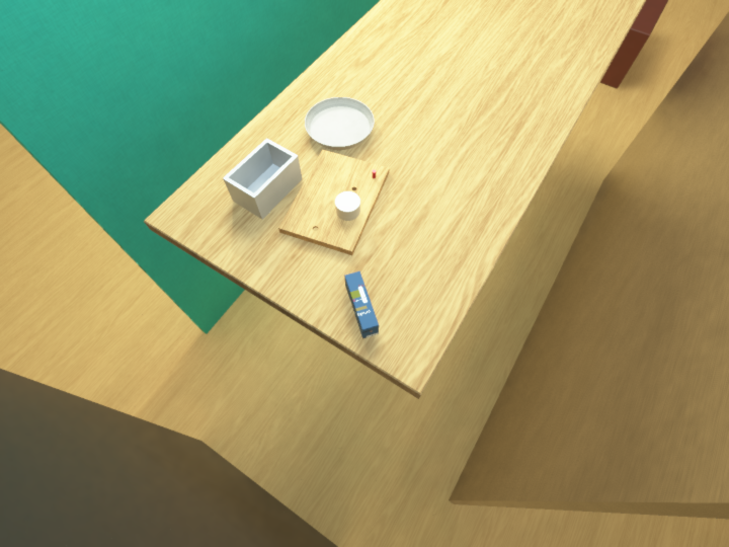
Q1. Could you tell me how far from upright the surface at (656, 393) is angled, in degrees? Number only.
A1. 0

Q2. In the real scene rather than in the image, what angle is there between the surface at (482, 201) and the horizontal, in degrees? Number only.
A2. 0

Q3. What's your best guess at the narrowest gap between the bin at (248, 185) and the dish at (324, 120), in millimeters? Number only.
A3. 73

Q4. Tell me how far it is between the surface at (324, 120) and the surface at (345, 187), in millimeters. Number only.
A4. 181

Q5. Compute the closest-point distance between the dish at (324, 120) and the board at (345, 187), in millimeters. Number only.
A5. 8

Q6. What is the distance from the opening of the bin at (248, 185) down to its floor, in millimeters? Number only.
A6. 53

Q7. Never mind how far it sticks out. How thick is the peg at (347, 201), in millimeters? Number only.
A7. 41

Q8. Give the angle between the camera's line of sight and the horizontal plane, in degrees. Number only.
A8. 62

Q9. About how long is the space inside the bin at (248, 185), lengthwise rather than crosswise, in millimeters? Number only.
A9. 96

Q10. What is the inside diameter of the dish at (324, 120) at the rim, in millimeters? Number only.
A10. 129

